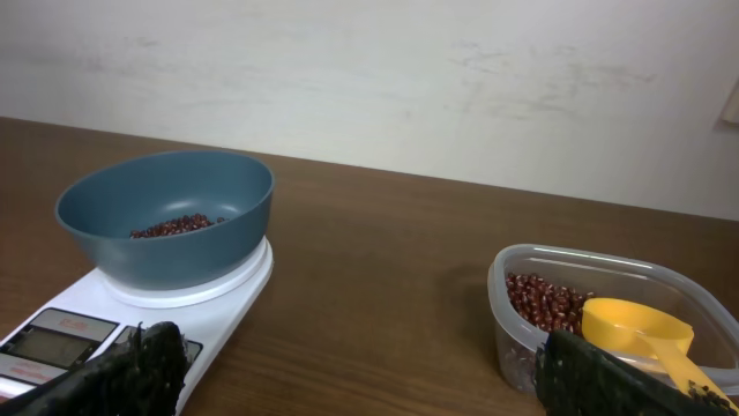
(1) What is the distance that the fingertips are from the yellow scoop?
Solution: Approximately 9.5 inches.
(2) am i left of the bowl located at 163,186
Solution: no
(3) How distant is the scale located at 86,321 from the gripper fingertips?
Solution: 11.8 inches.
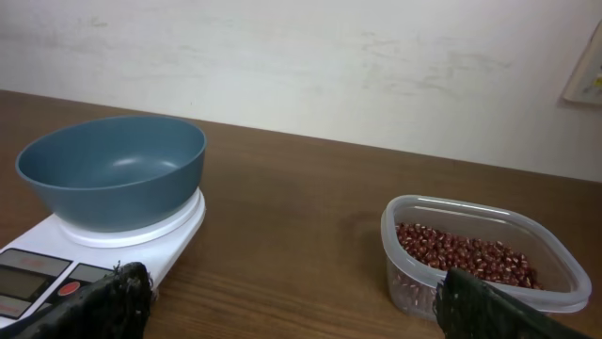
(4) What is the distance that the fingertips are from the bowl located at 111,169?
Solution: Approximately 14.2 inches.
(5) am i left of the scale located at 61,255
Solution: no
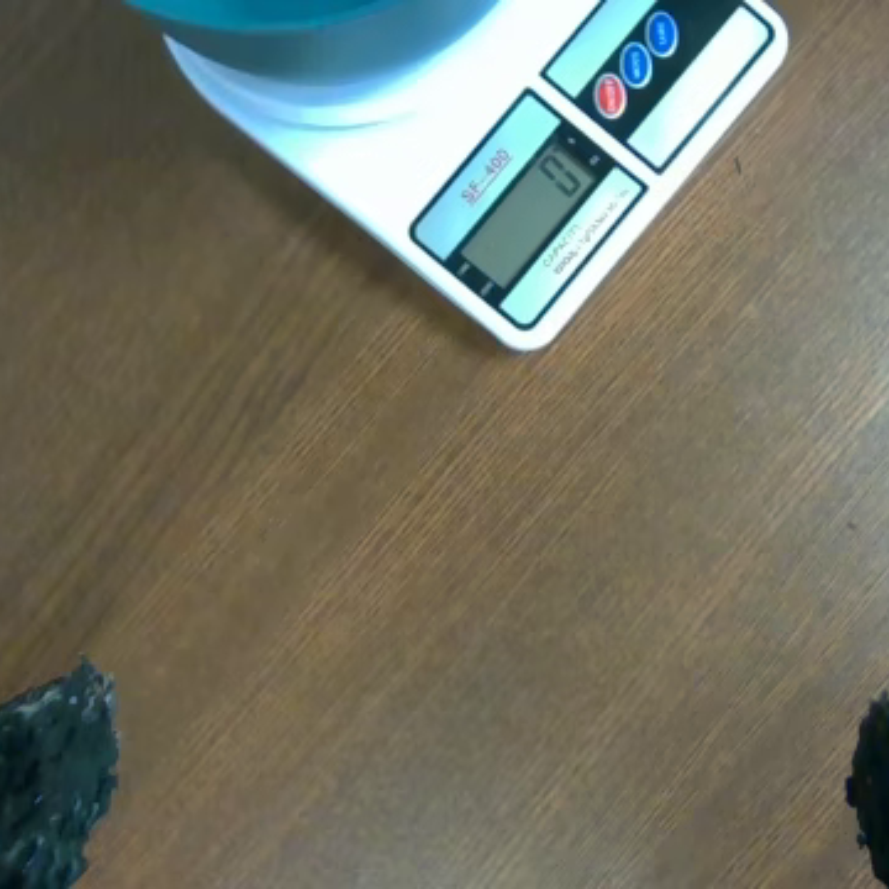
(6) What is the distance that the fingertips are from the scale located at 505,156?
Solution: Approximately 9.1 inches.
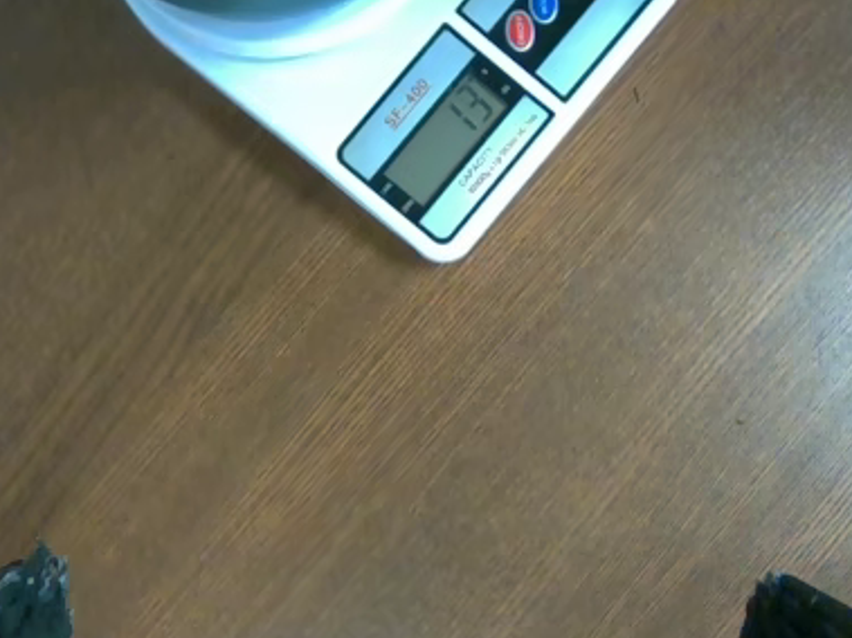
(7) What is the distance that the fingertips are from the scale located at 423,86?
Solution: Approximately 9.1 inches.
